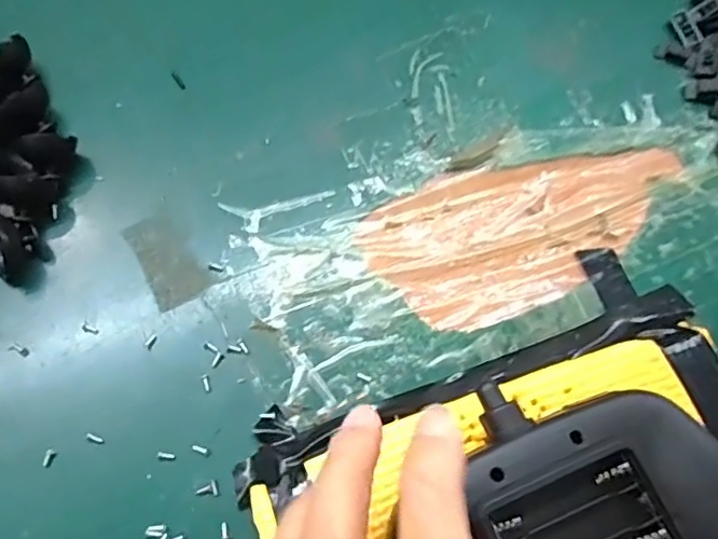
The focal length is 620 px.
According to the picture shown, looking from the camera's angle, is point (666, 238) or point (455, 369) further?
point (666, 238)

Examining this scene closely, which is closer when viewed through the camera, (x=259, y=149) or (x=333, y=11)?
(x=259, y=149)

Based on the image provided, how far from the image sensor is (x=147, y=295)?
0.262m

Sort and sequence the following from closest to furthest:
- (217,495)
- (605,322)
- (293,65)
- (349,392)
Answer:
1. (217,495)
2. (349,392)
3. (605,322)
4. (293,65)

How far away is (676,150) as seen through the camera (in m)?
0.321

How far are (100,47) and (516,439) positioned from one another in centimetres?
26.7

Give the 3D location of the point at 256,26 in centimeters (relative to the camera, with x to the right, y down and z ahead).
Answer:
(-5.4, -12.1, 32.5)

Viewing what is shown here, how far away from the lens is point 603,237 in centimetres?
29.9

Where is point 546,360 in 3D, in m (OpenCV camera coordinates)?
(0.076, 0.039, 0.270)

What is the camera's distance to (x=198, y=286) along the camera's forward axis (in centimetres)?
26.6

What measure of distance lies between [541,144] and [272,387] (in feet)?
0.560

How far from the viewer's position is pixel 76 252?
0.875 feet

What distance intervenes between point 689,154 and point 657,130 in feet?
0.059

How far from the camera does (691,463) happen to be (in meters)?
0.214

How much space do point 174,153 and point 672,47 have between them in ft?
0.815

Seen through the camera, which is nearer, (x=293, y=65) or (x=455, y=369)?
(x=455, y=369)

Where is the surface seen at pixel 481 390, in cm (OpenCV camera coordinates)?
(4.2, 4.3, 22.3)

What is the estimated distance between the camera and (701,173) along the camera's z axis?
1.043ft

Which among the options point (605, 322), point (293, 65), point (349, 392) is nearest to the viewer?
point (349, 392)

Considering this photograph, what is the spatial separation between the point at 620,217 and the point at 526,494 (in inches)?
5.98

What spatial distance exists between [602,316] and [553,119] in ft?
0.326

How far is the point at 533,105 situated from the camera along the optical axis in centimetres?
32.2

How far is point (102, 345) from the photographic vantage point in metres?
0.250
